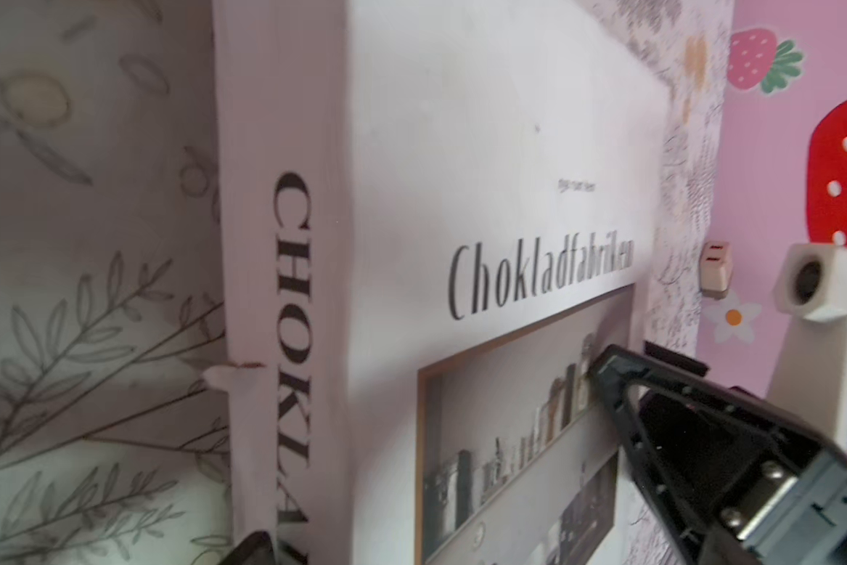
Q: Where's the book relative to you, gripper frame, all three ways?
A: left 1 cm, up 7 cm, forward 4 cm
